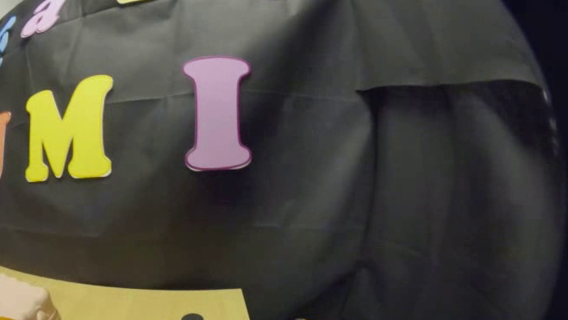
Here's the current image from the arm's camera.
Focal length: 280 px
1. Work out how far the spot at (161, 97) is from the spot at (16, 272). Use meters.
0.857 m.
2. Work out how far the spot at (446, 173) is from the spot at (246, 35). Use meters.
0.650 m.
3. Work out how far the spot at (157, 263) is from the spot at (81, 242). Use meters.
0.238 m.
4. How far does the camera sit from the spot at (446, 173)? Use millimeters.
579 mm.
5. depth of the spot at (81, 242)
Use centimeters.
55.7 cm.
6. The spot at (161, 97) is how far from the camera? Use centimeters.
62.5 cm.
